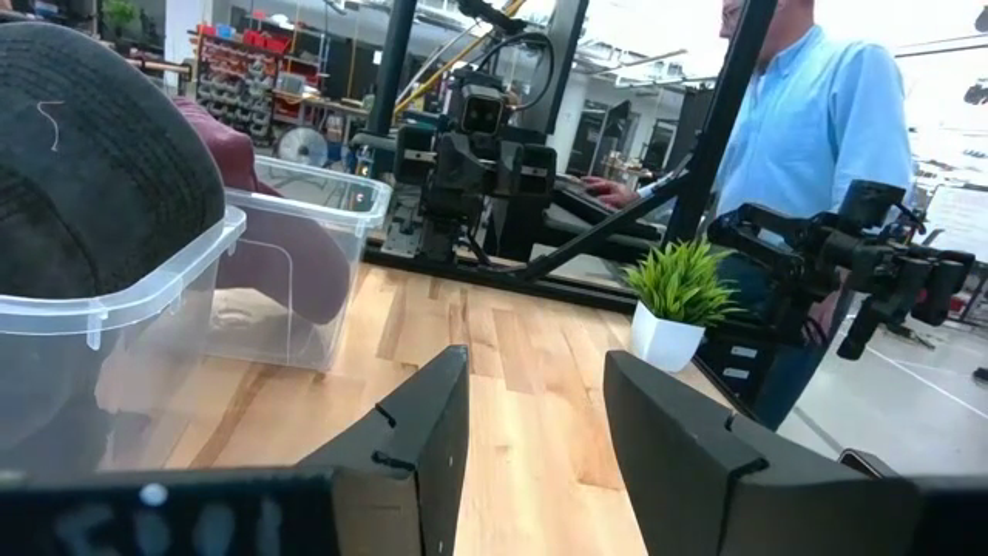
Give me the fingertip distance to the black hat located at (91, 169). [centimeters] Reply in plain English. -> Measured at the fingertips, my distance to the black hat located at (91, 169) is 23.3cm.
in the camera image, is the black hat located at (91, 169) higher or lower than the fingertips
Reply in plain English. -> The black hat located at (91, 169) is higher in the camera image.
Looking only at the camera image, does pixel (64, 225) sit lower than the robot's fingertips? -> No.
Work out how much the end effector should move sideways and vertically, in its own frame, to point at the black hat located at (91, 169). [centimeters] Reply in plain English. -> In the gripper frame, pointing the fingers straight at the black hat located at (91, 169) calls for a shift of 19.3cm to the left and 2.7cm up.
